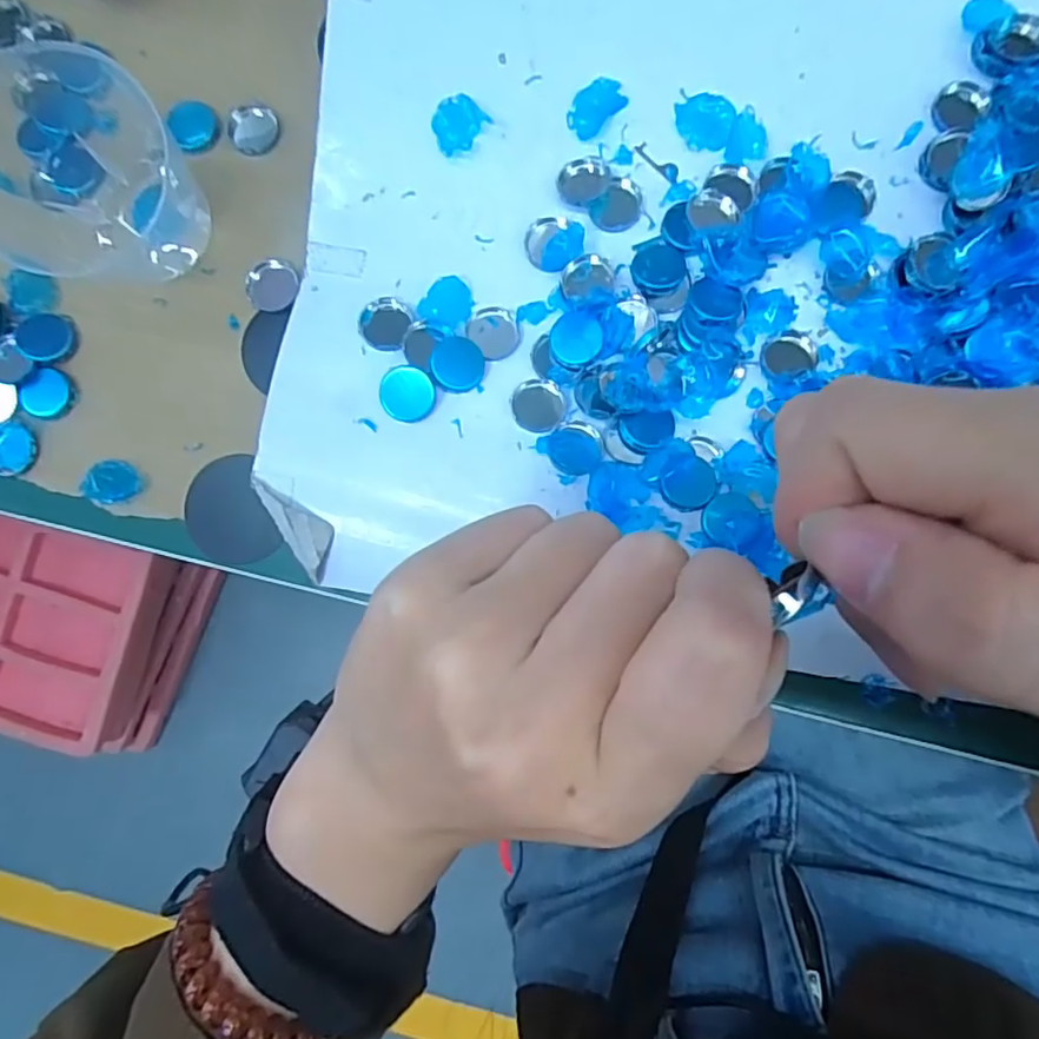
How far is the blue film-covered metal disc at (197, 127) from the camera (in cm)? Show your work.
Endpoints: (166, 124), (221, 124)
Actual size ≈ 2.0 cm
Apparent size = 221 − 166 = 55 px
Focal length ≈ 670 px
Depth = focal length × actual size / apparent size = 670 × 2.0 / 55 = 24.4 cm
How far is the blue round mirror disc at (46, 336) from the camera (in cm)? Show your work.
Endpoints: (13, 338), (79, 338)
Actual size ≈ 2.3 cm
Apparent size = 79 − 13 = 66 px
Depth = focal length × actual size / apparent size = 670 × 2.3 / 66 = 23.3 cm
